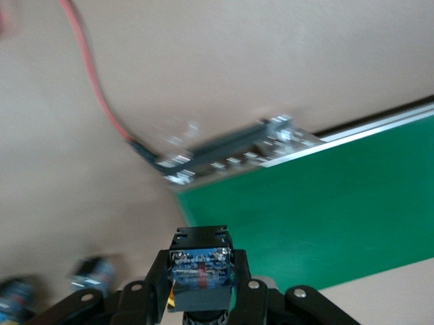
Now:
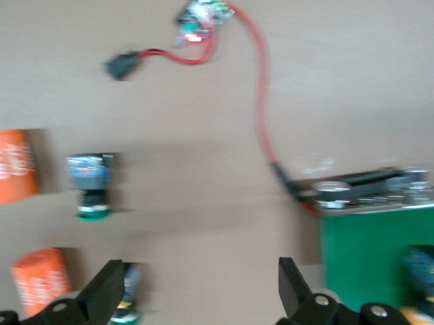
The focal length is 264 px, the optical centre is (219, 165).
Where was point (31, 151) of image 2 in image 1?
out of view
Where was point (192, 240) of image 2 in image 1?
[73, 238]
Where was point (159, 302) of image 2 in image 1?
hidden
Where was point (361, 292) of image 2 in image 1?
hidden
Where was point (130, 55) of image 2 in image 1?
out of view
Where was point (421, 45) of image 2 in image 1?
out of view
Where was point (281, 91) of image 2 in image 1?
[111, 52]
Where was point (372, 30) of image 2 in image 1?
out of view
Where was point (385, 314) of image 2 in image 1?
on the gripper
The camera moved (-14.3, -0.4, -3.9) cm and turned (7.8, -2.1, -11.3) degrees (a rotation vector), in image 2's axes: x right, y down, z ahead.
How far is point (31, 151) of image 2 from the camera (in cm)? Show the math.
In image 1: out of view, so can't triangulate
Estimated depth ~ 32.0 cm
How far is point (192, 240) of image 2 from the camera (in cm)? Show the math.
In image 1: (73, 238)
Lens distortion: small
With the camera's turn undone = (73, 238) rotated by (-7.8, 2.1, 11.3) degrees = (65, 246)
Disparity in x = 65 - 192 = -127 px
Pixels from centre = 65 - 219 = -154 px
Depth = (focal length * move right - pixels from centre * move ahead) / disparity = (264 * (-14.3) - (-154) * (-3.9)) / (-127) = (-3775.2 - 600.6) / (-127) = -4375.8 / (-127) = 34.5 cm
